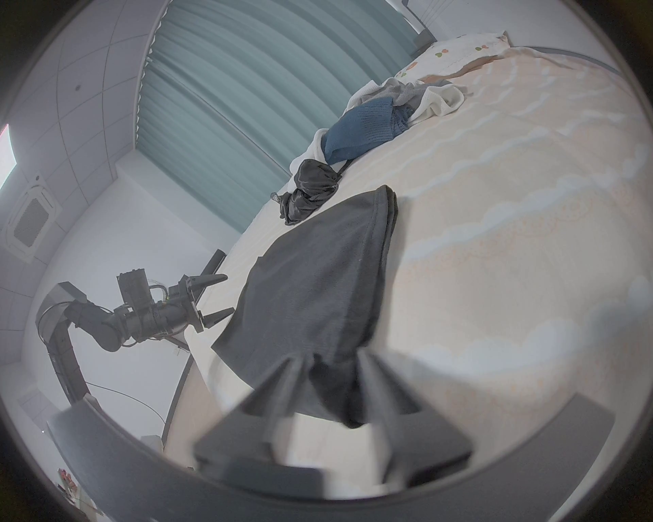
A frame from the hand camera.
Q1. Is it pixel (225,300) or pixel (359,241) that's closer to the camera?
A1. pixel (359,241)

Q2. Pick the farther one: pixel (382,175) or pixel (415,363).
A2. pixel (382,175)

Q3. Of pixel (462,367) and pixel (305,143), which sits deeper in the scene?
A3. pixel (305,143)

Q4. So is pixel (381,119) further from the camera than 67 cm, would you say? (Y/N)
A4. N.

